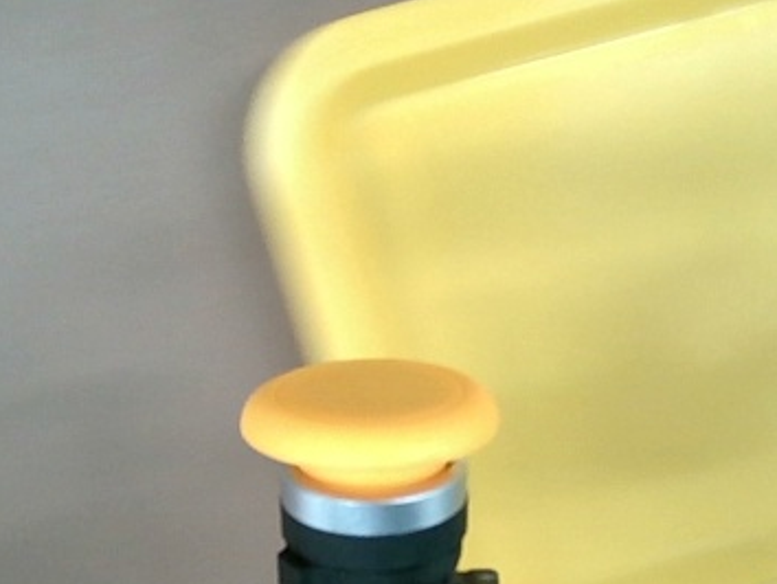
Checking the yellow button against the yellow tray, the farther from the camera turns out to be the yellow tray.
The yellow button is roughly 3.9 cm across.
